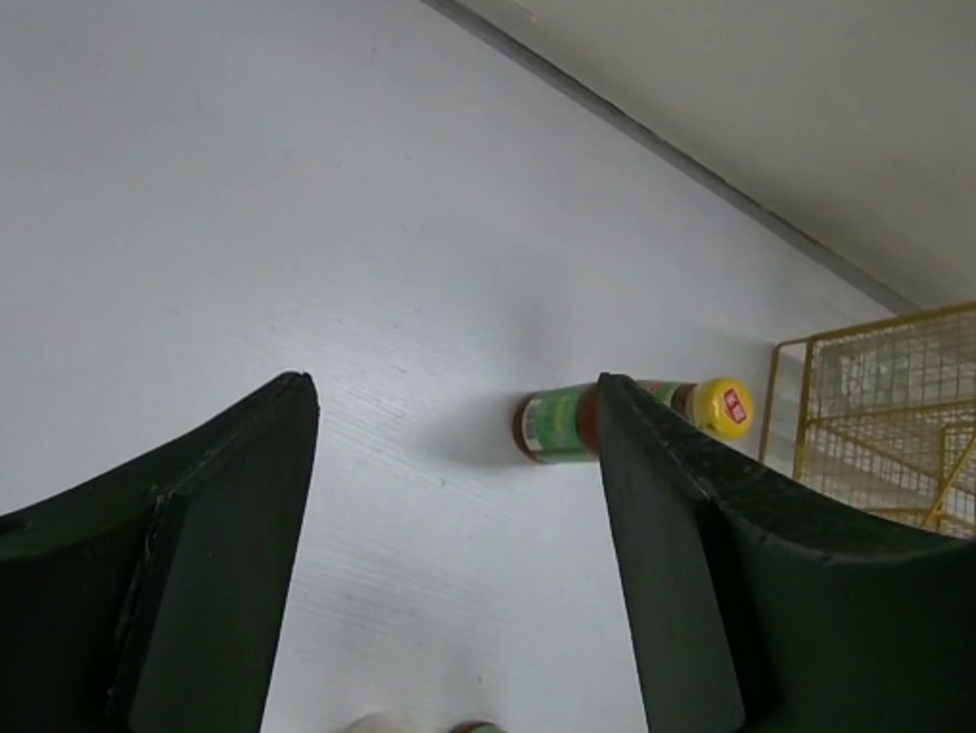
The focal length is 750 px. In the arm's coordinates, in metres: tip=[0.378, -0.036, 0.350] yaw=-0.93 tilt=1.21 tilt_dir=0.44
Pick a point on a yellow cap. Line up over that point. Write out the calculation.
Yellow cap: pixel (720, 403)
Spot straight below the gripper: (206, 471)
Offset right in the image: about 0.221 m
Offset up in the image: about 0.030 m
Image right, in the arm's axes = (cos(yaw), sin(yaw)) = (cos(-0.93), sin(-0.93)) = (0.598, -0.802)
Image up, in the arm's axes = (-sin(yaw), cos(yaw)) = (0.802, 0.598)
Move = offset right * image right + offset up * image up = 0.221 * (0.598, -0.802) + 0.030 * (0.802, 0.598) = (0.156, -0.159) m
New position = tip + move = (0.378, -0.036) + (0.156, -0.159) = (0.534, -0.195) m
Distance to move = sqrt(0.156^2 + (-0.159)^2) = 0.223 m
Already lined up (within 0.02 m)? 0.223 >= 0.02, so no
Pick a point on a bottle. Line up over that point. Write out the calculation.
Bottle: pixel (553, 421)
Spot straight below the gripper: (206, 471)
Offset right in the image: about 0.206 m
Offset up in the image: about 0.035 m
Image right, in the arm's axes = (cos(yaw), sin(yaw)) = (cos(-0.93), sin(-0.93)) = (0.598, -0.802)
Image up, in the arm's axes = (-sin(yaw), cos(yaw)) = (0.802, 0.598)
Move = offset right * image right + offset up * image up = 0.206 * (0.598, -0.802) + 0.035 * (0.802, 0.598) = (0.151, -0.144) m
New position = tip + move = (0.378, -0.036) + (0.151, -0.144) = (0.529, -0.180) m
Distance to move = sqrt(0.151^2 + (-0.144)^2) = 0.209 m
Already lined up (within 0.02 m)? 0.209 >= 0.02, so no
